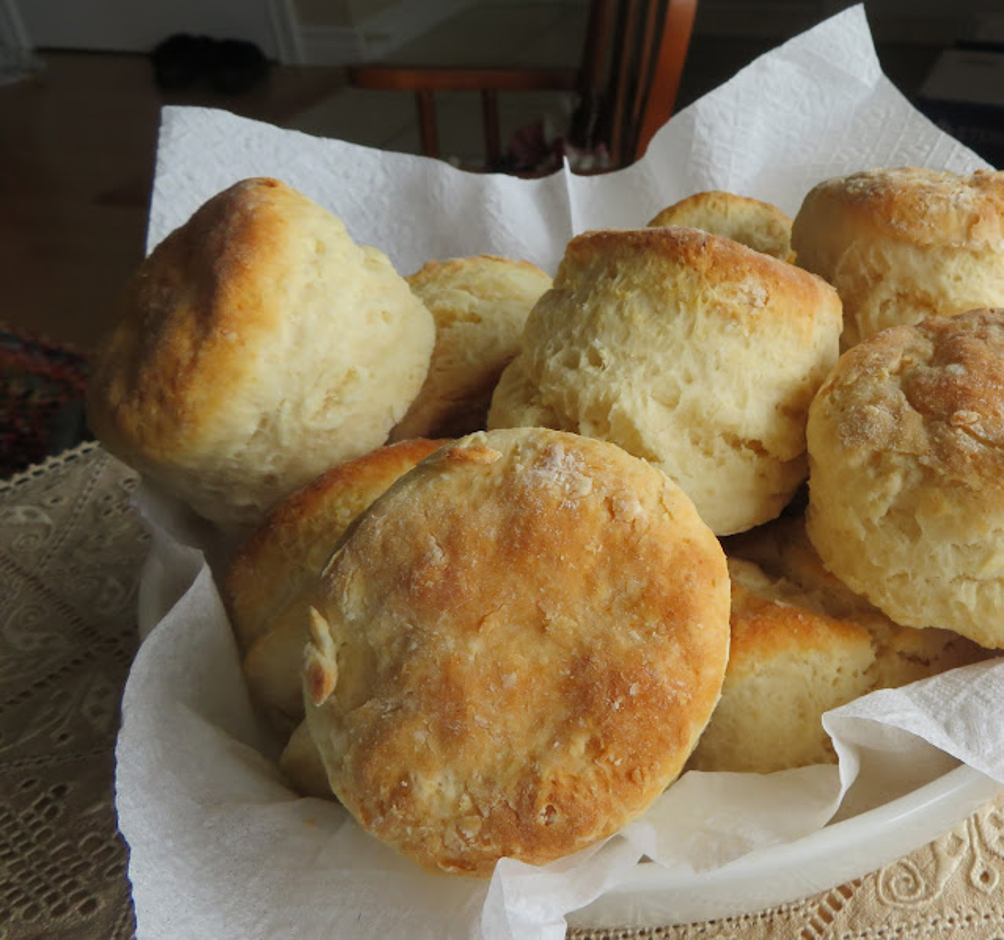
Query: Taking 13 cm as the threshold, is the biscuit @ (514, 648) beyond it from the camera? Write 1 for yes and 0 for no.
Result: 1
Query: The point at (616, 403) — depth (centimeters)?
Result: 23.0 cm.
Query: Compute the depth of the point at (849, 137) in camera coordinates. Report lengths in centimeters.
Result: 30.3 cm.
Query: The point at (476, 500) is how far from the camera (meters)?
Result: 0.215 m.
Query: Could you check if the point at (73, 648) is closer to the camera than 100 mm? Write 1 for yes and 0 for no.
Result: 0
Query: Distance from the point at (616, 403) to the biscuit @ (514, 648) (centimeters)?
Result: 4.6 cm.
